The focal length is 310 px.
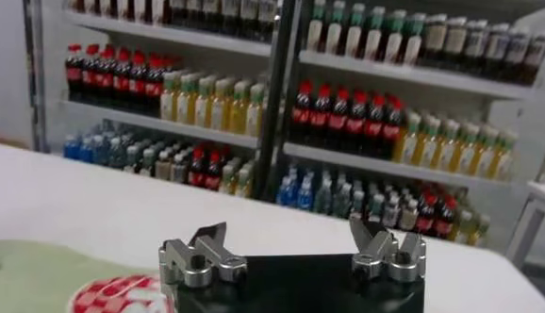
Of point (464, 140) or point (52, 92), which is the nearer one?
point (464, 140)

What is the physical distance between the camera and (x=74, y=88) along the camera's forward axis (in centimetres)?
136.8

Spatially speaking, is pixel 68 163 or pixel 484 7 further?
pixel 484 7

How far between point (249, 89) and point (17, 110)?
73.43 inches

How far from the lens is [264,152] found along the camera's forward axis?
1.19m

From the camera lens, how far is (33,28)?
123.2 centimetres

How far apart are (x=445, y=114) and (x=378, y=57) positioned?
50.2 centimetres

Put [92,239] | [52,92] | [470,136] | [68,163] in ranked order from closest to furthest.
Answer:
[92,239] < [68,163] < [470,136] < [52,92]

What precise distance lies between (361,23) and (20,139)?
2.39 metres

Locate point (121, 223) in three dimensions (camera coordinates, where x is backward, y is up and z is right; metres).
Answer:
(-0.422, -0.090, -0.203)

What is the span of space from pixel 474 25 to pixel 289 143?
2.614 feet

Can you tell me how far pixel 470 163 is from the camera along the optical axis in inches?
46.27

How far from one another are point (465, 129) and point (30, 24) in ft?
5.58

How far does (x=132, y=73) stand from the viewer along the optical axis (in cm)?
130.8

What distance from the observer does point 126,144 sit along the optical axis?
1421 mm

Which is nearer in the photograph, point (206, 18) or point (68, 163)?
point (68, 163)

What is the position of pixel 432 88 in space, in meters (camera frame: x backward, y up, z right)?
(-1.430, 0.318, 0.746)

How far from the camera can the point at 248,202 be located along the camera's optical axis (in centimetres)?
53.3

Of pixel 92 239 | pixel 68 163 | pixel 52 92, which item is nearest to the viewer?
pixel 92 239

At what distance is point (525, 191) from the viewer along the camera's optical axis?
3.573 feet

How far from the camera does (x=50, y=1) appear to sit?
1.31 meters

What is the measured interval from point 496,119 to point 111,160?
1768 millimetres

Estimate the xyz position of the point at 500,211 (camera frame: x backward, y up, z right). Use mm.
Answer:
(-1218, -222, 919)
